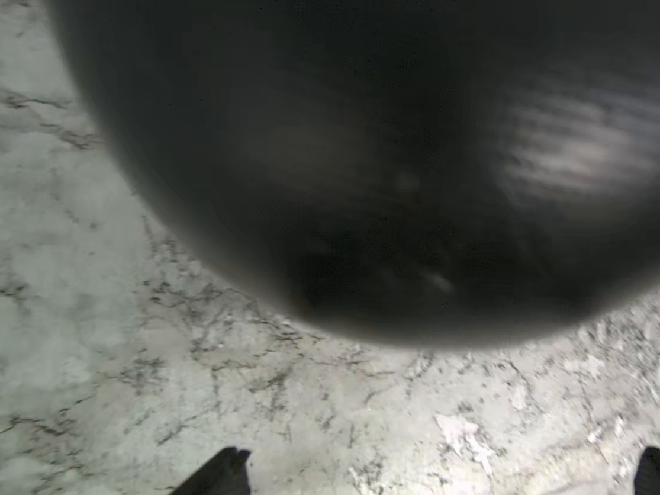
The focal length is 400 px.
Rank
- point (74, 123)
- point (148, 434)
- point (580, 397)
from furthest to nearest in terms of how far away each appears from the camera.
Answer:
1. point (74, 123)
2. point (148, 434)
3. point (580, 397)

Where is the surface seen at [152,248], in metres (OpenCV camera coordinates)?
(-0.095, 0.000, 0.257)

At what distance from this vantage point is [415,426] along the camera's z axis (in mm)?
229

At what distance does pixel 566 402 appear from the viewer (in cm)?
21.8

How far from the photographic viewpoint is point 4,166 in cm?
27.2

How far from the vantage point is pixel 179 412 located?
0.247 metres

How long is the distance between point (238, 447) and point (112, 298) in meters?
0.104

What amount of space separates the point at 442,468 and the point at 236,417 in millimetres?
121

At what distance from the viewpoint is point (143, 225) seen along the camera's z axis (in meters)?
0.259

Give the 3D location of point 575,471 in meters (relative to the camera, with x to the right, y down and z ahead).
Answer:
(0.148, 0.128, 0.213)

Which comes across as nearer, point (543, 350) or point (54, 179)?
point (543, 350)

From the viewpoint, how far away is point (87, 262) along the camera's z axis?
10.28 inches

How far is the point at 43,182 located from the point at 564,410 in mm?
326

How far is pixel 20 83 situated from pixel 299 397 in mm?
229

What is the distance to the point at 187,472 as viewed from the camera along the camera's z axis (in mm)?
244

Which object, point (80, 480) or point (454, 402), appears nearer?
point (454, 402)

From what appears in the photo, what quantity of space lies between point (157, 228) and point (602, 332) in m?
0.274

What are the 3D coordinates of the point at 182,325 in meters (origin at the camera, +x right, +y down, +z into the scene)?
(-0.078, 0.041, 0.251)

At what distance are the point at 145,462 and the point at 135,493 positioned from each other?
0.015 metres

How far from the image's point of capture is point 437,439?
0.745ft

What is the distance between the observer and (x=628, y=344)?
0.214 metres

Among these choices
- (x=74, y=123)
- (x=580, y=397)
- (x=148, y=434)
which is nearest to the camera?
(x=580, y=397)

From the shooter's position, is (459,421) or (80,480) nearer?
(459,421)
